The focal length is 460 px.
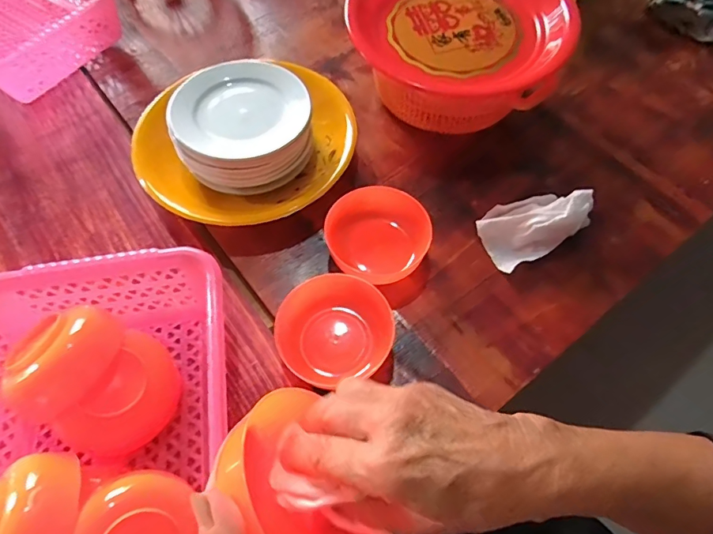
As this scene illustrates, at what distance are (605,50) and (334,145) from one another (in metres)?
0.45

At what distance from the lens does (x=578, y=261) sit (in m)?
0.48

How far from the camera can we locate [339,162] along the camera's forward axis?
0.50 metres

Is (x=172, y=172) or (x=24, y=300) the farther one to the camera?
(x=172, y=172)

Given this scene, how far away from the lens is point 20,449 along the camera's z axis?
1.281 feet

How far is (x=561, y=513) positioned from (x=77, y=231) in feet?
1.69

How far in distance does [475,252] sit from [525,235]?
0.05m

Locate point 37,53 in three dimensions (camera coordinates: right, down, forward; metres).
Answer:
(-0.375, -0.251, 0.539)

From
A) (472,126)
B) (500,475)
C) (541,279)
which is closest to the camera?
(500,475)

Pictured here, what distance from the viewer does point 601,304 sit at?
0.45m

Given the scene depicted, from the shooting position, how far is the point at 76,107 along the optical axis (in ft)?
1.92

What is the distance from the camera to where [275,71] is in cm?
50.3

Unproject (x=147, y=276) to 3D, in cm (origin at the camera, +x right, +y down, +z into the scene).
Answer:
(-18.7, 0.8, 41.1)

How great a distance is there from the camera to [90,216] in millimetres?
508

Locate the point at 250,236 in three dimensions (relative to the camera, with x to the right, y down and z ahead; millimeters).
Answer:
(-117, -34, 507)

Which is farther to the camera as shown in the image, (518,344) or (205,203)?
(205,203)

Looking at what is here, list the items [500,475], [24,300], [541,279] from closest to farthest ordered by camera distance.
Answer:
[500,475] < [24,300] < [541,279]

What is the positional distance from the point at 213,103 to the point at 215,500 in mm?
400

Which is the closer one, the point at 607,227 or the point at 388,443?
the point at 388,443

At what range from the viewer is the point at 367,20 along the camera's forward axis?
540 millimetres

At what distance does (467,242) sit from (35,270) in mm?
407

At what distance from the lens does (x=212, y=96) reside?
0.48 metres

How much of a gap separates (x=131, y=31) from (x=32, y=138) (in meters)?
0.22
